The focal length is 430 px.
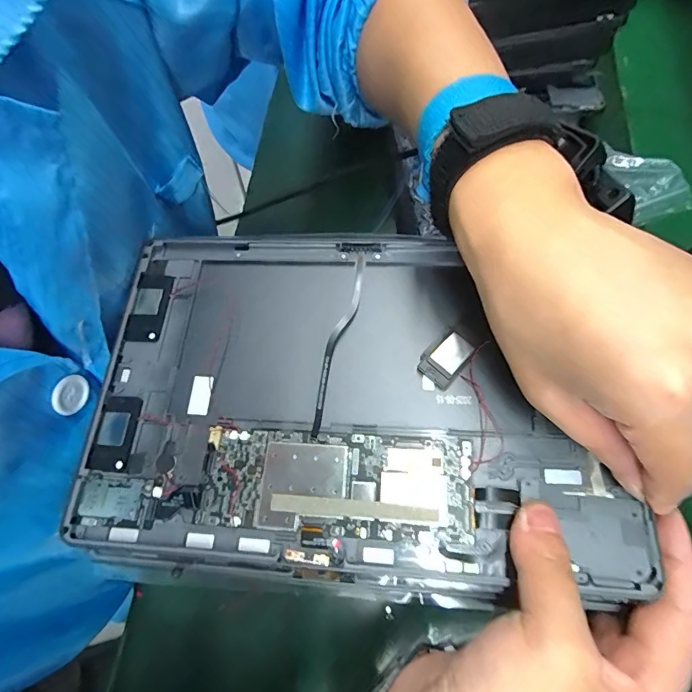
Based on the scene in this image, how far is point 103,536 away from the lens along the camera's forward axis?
19.5 centimetres

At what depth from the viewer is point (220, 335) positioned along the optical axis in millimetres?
237

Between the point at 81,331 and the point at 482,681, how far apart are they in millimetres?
214

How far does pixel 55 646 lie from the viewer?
0.23 meters

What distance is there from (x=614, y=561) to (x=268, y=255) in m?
0.22

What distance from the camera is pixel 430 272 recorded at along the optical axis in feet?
0.78

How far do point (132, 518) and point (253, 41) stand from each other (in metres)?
0.27

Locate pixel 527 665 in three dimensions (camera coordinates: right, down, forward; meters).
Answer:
(0.055, 0.097, 0.127)

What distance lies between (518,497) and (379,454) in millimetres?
62

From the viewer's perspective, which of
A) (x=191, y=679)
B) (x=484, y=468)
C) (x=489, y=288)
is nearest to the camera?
(x=489, y=288)

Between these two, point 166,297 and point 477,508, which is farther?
point 166,297

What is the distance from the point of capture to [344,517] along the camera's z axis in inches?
7.35

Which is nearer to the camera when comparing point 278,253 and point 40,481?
point 40,481

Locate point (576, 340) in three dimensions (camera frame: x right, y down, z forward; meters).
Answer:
(0.077, -0.002, 0.143)

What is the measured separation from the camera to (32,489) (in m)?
0.19

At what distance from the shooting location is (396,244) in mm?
240

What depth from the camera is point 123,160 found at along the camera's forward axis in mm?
229

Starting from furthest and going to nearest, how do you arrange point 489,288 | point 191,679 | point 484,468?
point 191,679, point 484,468, point 489,288

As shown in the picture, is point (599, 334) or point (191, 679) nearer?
point (599, 334)

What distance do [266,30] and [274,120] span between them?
1.231ft

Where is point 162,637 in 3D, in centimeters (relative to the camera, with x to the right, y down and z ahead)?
(-13.3, 21.1, 30.4)

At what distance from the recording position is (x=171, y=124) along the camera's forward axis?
25.8 cm

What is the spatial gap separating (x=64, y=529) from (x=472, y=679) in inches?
7.12
